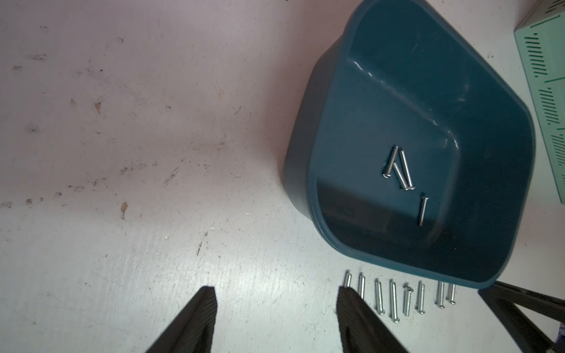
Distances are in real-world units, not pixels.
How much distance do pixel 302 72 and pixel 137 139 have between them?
0.448 feet

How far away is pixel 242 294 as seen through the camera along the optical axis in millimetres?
176

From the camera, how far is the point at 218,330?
170 mm

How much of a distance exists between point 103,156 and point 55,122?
0.095 feet

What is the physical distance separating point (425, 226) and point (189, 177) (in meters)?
0.262

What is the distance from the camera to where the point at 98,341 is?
5.40 inches

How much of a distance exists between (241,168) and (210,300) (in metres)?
0.097

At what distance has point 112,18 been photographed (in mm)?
130

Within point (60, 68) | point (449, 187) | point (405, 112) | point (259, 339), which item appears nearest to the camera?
point (60, 68)

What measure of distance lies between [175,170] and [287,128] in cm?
9.3

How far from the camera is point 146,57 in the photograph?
138 mm

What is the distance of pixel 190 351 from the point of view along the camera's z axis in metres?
0.070

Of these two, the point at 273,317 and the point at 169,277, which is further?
the point at 273,317

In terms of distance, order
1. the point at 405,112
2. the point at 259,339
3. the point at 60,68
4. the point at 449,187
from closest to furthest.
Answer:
the point at 60,68 < the point at 259,339 < the point at 405,112 < the point at 449,187

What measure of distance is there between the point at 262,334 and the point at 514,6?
49.9 cm

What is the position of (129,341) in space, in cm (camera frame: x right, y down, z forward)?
(-10.7, 10.8, 14.5)

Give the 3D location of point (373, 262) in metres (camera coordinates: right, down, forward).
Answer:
(0.059, 0.052, 0.141)

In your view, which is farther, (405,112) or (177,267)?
(405,112)

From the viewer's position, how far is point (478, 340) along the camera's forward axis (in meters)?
0.331

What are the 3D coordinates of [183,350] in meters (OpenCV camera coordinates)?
(-0.031, 0.051, 0.065)

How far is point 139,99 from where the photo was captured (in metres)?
0.138

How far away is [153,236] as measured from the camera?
0.147 metres

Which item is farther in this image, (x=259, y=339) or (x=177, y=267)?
(x=259, y=339)
